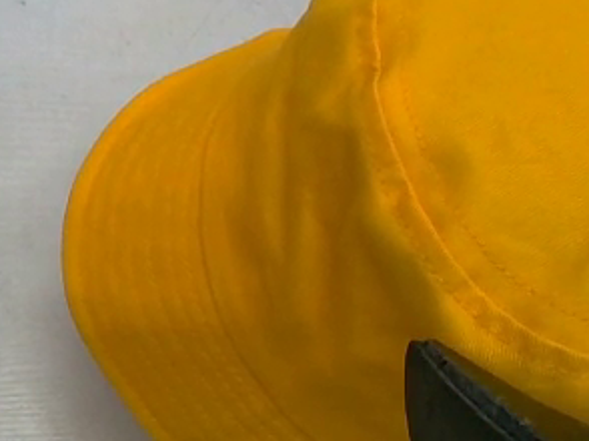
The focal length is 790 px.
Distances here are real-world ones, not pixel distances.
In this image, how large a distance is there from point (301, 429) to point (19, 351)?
0.17 m

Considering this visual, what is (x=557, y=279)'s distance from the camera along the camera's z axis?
6.50 inches

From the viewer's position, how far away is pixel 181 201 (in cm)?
24.0

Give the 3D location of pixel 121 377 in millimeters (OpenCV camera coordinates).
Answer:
(-56, 51, 248)

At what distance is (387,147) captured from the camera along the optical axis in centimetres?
17.2

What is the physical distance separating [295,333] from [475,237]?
0.06m

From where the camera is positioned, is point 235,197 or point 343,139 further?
point 235,197

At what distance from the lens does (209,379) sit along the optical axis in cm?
23.3

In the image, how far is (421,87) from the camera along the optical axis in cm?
17.6

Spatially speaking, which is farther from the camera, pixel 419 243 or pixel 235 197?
pixel 235 197

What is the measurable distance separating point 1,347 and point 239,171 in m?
0.17

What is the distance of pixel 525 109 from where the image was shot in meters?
0.17

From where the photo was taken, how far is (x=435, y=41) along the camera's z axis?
18.1 cm

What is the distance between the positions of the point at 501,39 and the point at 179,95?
0.420 feet

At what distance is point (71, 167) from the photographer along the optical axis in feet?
1.24

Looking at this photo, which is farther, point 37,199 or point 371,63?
point 37,199

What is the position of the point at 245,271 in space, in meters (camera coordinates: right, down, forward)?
(-0.014, 0.014, 0.216)

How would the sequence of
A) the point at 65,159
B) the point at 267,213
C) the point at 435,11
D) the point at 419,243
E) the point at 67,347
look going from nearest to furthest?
the point at 419,243 < the point at 435,11 < the point at 267,213 < the point at 67,347 < the point at 65,159

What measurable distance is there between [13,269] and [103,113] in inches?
3.71

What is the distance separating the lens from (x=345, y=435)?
0.21 meters

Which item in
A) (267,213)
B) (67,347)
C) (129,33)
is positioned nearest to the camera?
(267,213)

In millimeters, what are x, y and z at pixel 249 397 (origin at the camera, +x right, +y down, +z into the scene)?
(-13, 52, 229)

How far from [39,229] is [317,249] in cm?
21.0
